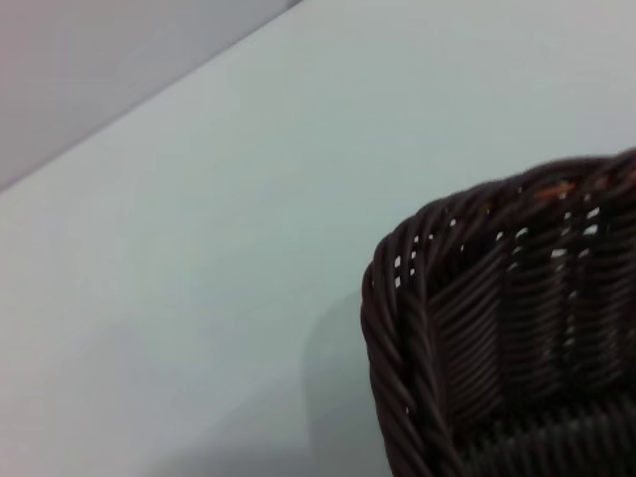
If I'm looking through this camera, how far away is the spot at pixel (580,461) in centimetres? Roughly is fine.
About 31 cm from the camera.

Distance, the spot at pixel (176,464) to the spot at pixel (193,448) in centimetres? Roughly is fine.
Just about 1 cm.

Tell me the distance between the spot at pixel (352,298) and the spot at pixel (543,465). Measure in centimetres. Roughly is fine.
Around 10 cm.

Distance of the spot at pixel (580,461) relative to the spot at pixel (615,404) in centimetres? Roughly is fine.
About 3 cm.

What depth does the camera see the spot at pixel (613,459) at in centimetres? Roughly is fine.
31 cm, roughly.

